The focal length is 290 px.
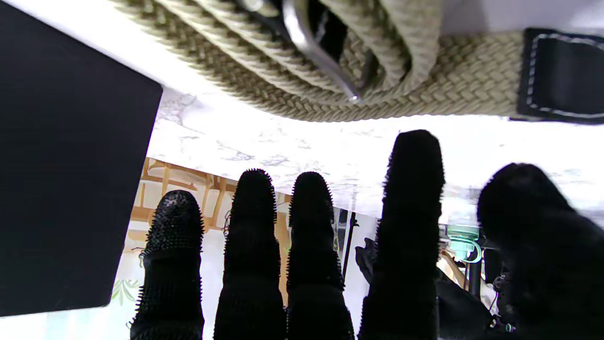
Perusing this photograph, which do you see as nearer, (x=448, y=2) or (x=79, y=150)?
(x=448, y=2)

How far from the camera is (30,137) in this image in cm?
14.7

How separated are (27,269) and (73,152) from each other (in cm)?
6.2

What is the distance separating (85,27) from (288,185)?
46.3cm

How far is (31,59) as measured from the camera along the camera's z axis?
0.146m

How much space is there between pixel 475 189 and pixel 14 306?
0.430 metres

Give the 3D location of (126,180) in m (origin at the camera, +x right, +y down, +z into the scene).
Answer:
(-0.110, 0.007, 0.186)

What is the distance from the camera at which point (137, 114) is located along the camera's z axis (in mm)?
190

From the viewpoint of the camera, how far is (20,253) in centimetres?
14.5

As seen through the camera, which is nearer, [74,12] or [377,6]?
[377,6]

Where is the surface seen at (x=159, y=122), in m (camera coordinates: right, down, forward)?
(-0.142, -0.047, 0.297)

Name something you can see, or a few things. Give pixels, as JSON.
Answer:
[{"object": "coiled tan woven belt", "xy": [380, 60]}]

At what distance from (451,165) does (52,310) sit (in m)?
0.316

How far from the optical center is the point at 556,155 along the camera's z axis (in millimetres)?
213

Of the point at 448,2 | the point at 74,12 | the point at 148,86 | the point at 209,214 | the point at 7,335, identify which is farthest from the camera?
the point at 209,214

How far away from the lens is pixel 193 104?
23.1cm

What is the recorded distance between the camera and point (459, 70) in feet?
0.372

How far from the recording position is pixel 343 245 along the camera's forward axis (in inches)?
60.34
